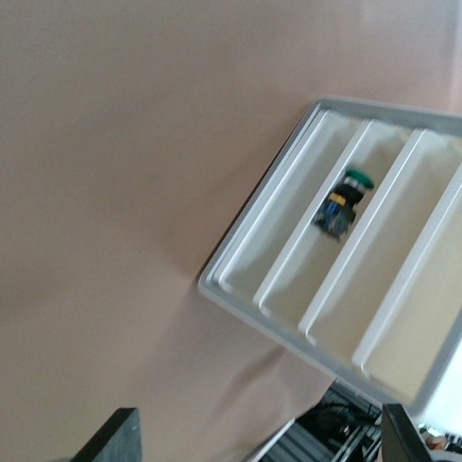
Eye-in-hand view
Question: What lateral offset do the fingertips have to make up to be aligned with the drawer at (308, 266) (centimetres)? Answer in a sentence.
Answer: Measured sideways from the fingers, the position of the drawer at (308, 266) is 3.1 centimetres right.

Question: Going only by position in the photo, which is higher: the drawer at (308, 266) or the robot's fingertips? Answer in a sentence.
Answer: The drawer at (308, 266) is higher in the photo.

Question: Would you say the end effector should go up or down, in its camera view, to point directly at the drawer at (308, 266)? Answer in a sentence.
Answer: Seen from the hand camera, aiming at the drawer at (308, 266) calls for a shift up.

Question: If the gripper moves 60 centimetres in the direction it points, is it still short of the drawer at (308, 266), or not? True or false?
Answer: false

